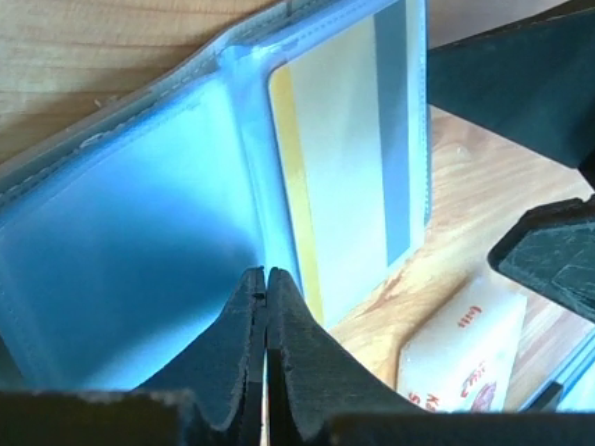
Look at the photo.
(1) I need to know whether the card holder seen at (3, 292) is less than 6 inches from the hand's fingertips.
Solution: Yep.
